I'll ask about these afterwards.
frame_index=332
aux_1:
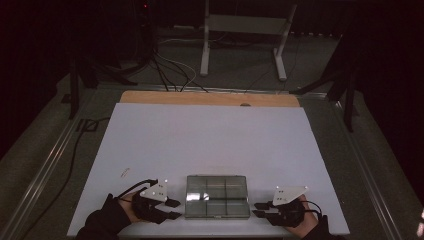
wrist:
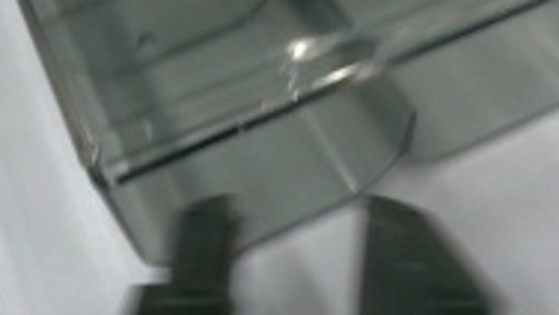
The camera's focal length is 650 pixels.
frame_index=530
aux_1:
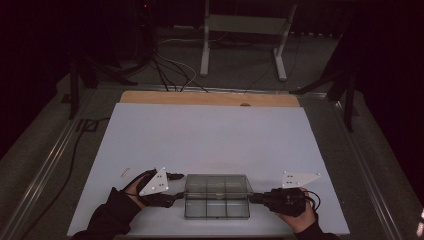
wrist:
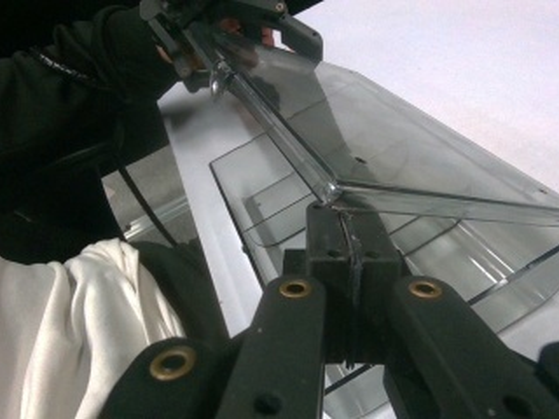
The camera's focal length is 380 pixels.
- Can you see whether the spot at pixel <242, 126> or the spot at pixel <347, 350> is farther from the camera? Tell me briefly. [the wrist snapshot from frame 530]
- The spot at pixel <242, 126> is further away.
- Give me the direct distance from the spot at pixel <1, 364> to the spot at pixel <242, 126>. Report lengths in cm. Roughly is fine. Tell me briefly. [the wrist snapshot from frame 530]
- 26 centimetres
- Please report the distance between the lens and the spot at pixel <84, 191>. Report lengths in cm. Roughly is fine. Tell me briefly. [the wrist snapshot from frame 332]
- The camera is 15 centimetres from the spot at pixel <84, 191>.
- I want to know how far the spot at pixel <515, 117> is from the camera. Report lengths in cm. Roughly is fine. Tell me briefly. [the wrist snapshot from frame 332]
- It's 16 centimetres away.
